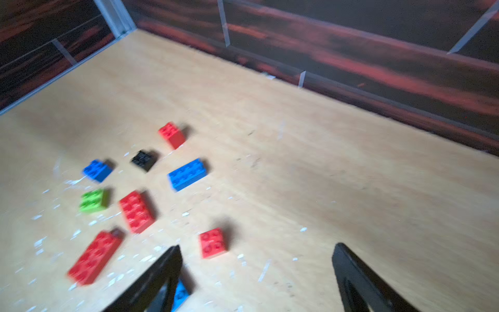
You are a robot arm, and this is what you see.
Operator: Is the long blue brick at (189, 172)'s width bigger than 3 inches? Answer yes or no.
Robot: no
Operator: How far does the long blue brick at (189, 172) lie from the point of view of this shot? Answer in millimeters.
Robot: It's 325 millimeters away.
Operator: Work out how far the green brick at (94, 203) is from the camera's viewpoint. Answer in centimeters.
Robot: It's roughly 30.7 centimeters from the lens.
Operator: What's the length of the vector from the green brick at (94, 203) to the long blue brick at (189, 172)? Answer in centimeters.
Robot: They're about 17.0 centimeters apart.
